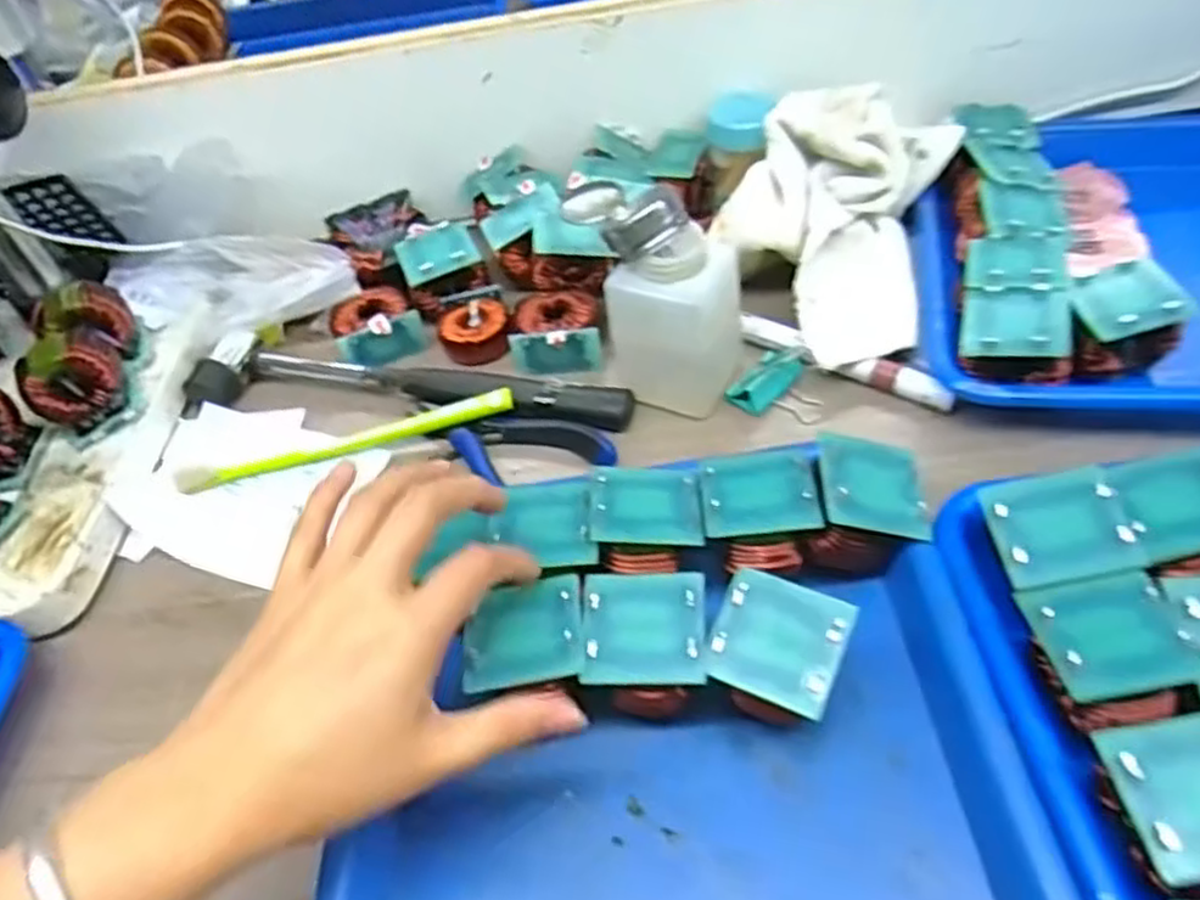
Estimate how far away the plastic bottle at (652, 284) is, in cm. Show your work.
Endpoints: (618, 184), (691, 417)
Physical size ≈ 12.5 cm
Size in the image = √((691 - 618)² + (417 - 184)²) = 244 px
Focal length ≈ 860 px
Distance from the camera = focal length · physical size / size in the image = 860 · 12.5 / 244 = 44.1 cm
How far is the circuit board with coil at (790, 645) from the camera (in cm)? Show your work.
Endpoints: (714, 620), (840, 666)
Physical size ≈ 5.2 cm
Size in the image = √((840 - 714)² + (666 - 620)²) = 134 px
Distance from the camera = focal length · physical size / size in the image = 860 · 5.2 / 134 = 33.4 cm
